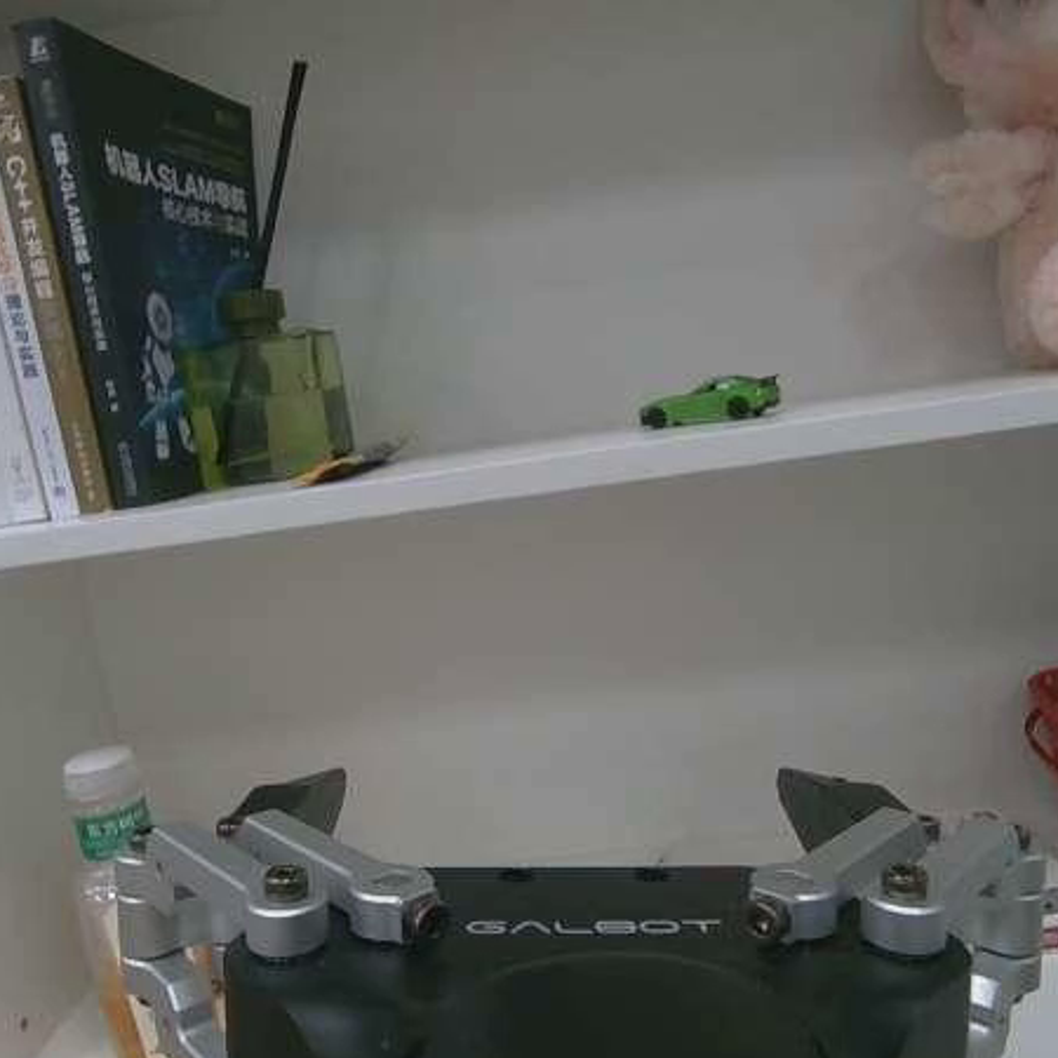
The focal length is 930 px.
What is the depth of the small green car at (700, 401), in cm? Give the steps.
Physical size ≈ 7.9 cm
Edges: (641, 408), (779, 393)
Apparent size = √((779 - 641)² + (408 - 393)²) = 139 px
Distance = focal length × physical size / apparent size = 930 × 7.9 / 139 = 52.9 cm
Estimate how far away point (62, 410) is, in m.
0.52
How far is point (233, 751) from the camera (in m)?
0.76
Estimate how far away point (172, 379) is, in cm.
56.2
